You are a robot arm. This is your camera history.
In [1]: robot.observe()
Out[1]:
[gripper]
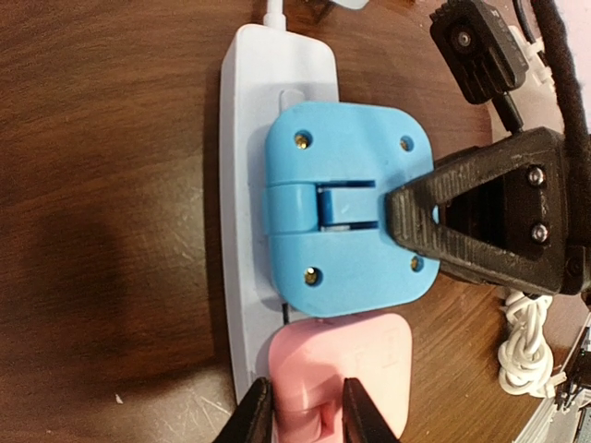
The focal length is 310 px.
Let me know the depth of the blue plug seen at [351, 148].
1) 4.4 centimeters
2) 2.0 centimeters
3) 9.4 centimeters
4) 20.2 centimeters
3
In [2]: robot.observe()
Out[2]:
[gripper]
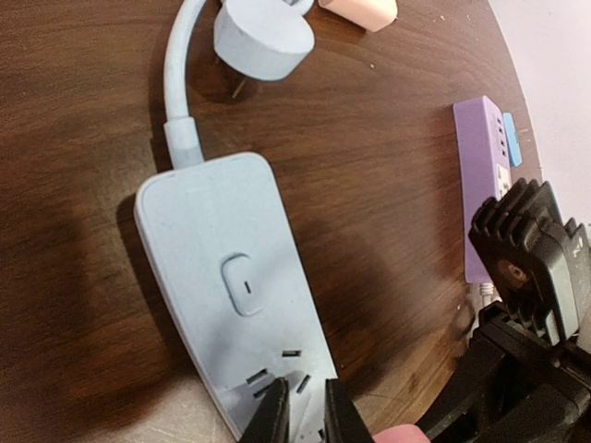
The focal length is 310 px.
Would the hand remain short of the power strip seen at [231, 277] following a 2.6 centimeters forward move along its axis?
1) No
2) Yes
1
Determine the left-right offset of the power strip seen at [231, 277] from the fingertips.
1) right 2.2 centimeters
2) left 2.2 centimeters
2
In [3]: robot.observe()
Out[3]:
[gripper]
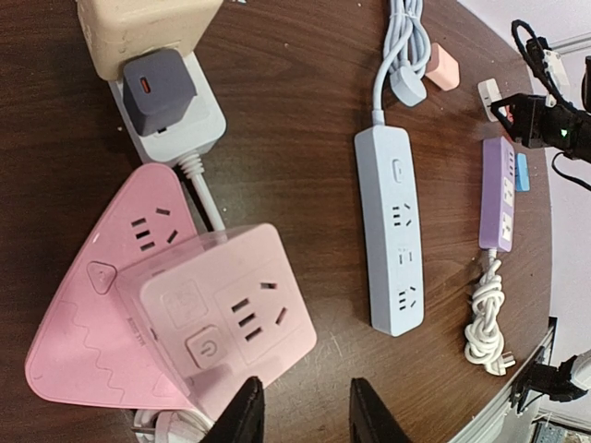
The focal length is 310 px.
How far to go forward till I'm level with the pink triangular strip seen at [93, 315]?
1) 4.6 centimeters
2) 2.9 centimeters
2
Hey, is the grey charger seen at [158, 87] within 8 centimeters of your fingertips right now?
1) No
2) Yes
1
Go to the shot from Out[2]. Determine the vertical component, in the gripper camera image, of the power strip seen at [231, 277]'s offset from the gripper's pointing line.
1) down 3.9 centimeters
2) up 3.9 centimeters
2
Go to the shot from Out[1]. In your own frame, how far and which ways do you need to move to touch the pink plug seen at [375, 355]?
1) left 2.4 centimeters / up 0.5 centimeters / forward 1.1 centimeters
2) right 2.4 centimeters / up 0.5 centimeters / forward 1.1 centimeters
2
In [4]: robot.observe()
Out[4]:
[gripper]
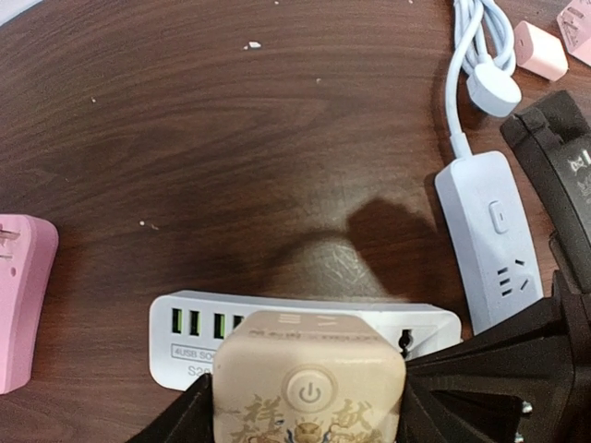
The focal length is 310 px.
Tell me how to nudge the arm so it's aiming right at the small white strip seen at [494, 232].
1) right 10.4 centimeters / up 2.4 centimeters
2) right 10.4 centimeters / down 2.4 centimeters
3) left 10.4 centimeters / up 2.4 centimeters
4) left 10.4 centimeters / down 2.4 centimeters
1
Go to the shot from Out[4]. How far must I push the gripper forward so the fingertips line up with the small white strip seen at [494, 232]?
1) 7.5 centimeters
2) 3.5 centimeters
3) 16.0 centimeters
1
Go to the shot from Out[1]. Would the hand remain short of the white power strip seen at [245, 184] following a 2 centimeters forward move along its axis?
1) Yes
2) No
1
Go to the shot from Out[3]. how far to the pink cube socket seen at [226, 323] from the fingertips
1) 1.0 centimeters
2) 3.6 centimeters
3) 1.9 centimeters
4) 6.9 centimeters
2
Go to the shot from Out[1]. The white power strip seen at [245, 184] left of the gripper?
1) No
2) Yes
2
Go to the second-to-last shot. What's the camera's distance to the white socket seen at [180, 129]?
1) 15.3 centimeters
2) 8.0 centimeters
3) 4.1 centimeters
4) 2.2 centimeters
1
